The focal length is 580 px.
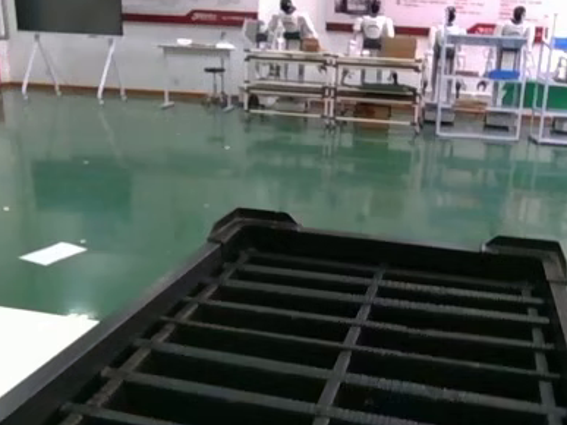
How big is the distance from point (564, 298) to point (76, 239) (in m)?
2.923

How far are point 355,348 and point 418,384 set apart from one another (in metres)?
0.057

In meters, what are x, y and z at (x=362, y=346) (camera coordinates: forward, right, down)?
(0.440, 0.062, 0.104)

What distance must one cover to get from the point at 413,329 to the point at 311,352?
86mm

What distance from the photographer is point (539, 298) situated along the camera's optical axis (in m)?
0.500

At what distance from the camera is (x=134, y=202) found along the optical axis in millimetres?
3696

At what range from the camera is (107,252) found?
292.1cm

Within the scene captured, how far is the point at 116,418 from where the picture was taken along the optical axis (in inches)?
13.74

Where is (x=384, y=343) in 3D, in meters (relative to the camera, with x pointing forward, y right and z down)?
(0.441, 0.079, 0.102)

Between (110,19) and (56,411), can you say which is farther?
(110,19)

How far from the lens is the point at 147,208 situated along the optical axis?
3572 mm

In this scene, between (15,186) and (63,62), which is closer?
(15,186)

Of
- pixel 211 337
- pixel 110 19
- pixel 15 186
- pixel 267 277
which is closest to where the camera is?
pixel 211 337

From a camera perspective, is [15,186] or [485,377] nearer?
[485,377]

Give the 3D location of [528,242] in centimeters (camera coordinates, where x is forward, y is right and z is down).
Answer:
(55.0, 24.4, 3.0)

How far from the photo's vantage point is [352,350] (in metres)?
0.412

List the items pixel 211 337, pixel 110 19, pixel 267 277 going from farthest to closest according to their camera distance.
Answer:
pixel 110 19
pixel 267 277
pixel 211 337

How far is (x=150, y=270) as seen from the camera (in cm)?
271.5

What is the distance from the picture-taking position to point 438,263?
1.838 ft

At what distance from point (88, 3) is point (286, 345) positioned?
6793 millimetres

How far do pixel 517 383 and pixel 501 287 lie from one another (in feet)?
0.539

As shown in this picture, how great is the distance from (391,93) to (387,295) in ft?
18.601

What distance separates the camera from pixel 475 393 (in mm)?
385
